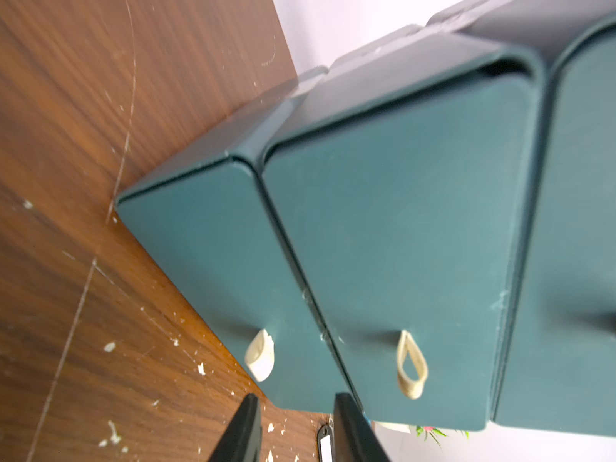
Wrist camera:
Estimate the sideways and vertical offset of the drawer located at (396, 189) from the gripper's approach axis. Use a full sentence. The in-plane displacement from the gripper axis to the drawer located at (396, 189) amounts to 3.0 centimetres to the right and 6.9 centimetres up.
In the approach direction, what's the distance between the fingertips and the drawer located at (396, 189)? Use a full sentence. The forward offset of the drawer located at (396, 189) from the gripper's fingertips along the gripper's pointing direction is 1.4 centimetres.
